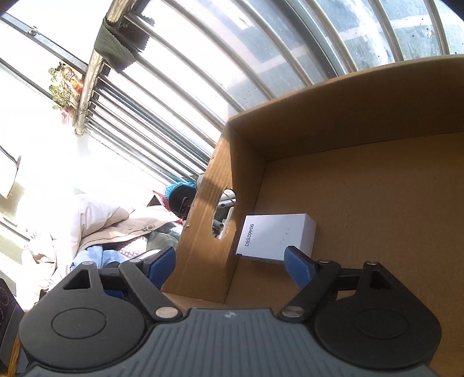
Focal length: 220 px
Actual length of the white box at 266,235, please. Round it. Approx. 10 centimetres
